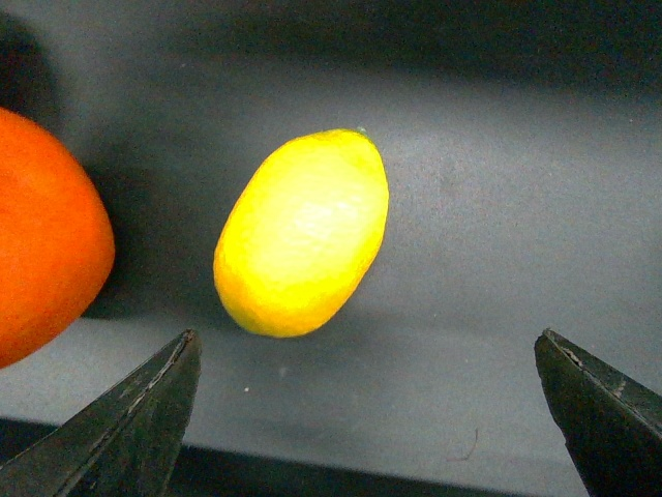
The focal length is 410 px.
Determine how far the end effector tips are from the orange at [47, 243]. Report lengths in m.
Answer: 0.109 m in a straight line.
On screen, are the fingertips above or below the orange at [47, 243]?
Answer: In the photo, the fingertips are below the orange at [47, 243].
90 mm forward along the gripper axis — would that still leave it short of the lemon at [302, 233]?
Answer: No
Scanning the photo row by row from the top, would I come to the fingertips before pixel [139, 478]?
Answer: Yes.
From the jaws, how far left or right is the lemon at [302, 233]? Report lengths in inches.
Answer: Roughly 0.7 in to the left for the lemon at [302, 233].
